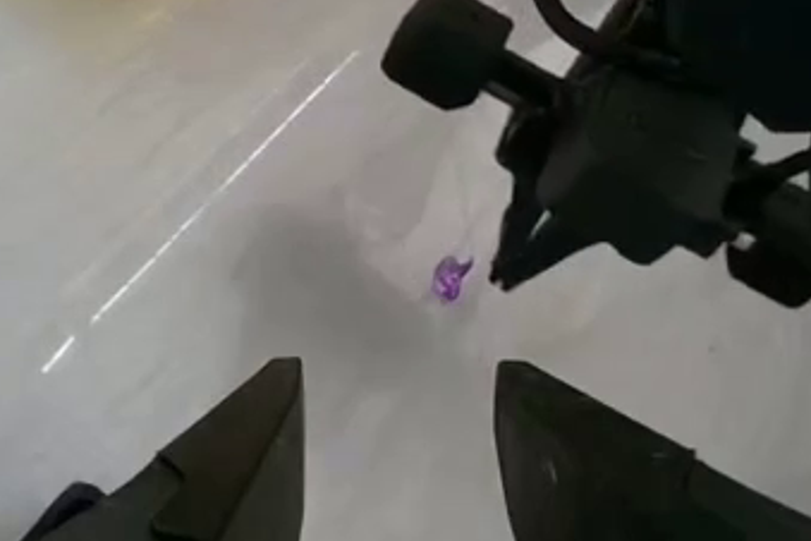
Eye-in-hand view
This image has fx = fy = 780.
To grasp the tiny purple trinket @ column 450, row 276, the jaws have to slide right.
In the pointing direction, the distance still to close between the jaws and the tiny purple trinket @ column 450, row 276 is twenty-seven centimetres.
